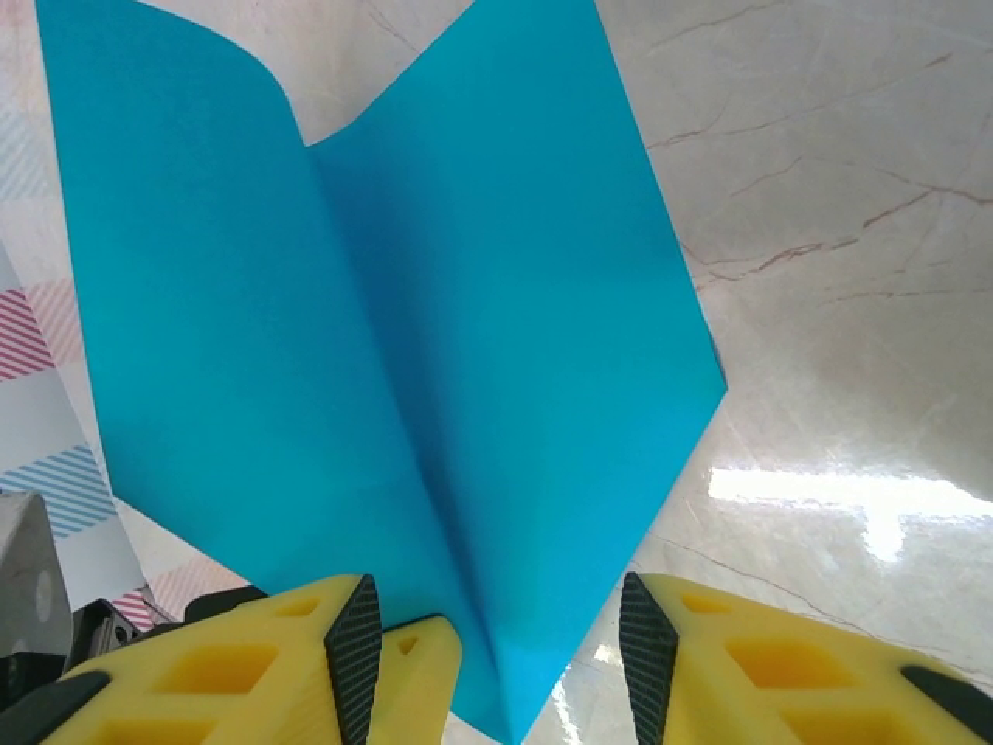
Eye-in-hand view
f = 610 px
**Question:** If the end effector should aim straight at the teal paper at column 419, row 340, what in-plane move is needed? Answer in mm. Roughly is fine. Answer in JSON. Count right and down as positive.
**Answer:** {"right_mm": -21, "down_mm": -7}

